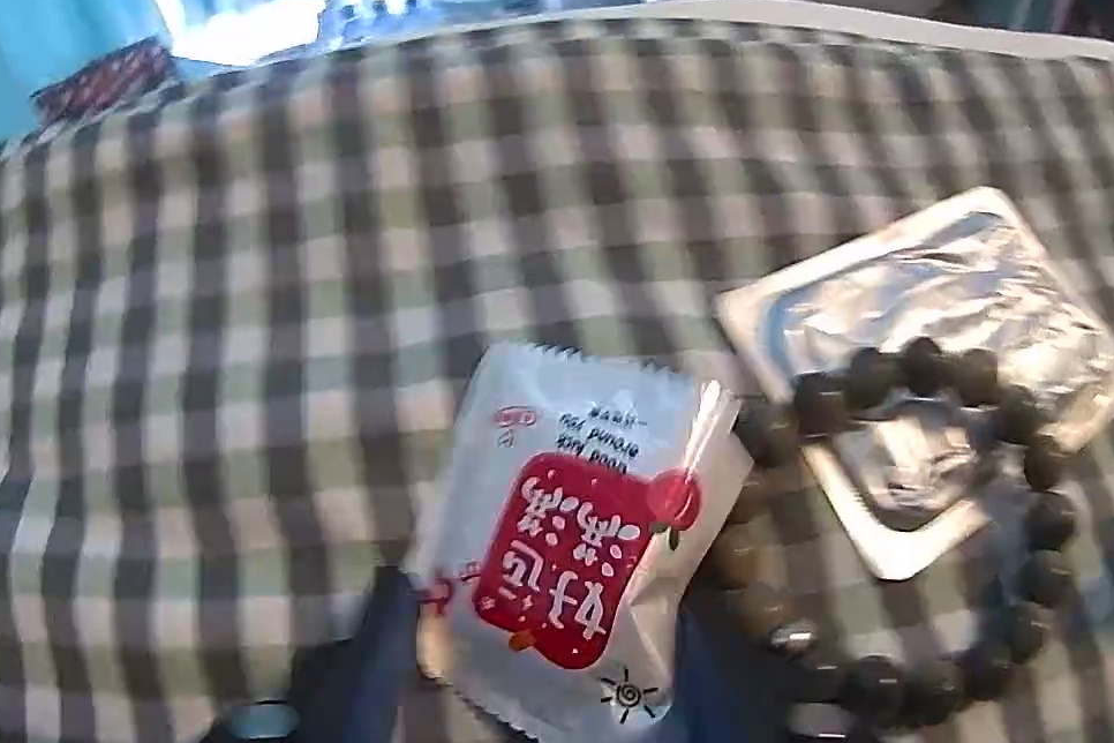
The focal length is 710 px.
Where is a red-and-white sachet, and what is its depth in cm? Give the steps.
Pixel: (582, 552)
Edge pixels: (530, 738), (615, 358)
Span in pixels = sqrt((615 - 530)^2 + (738 - 358)^2) = 389 px
Actual span: about 6.4 cm
Depth = focal length * actual span / span in pixels = 710 * 6.4 / 389 = 11.7 cm
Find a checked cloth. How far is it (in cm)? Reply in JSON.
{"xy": [162, 332], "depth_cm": 14.6}
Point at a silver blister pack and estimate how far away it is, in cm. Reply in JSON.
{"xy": [934, 332], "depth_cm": 13.4}
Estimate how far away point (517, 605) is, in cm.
11.1
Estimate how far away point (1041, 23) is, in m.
1.19
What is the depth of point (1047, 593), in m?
0.10
